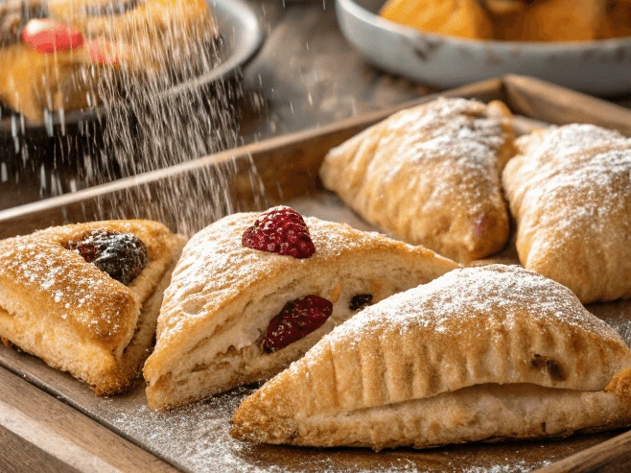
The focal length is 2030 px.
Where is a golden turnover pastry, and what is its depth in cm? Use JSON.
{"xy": [455, 371], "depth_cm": 57.1}
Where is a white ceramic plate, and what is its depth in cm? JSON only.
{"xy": [539, 59], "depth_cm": 81.3}
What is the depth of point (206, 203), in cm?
70.5
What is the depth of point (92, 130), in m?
0.749
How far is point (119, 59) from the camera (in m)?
0.770
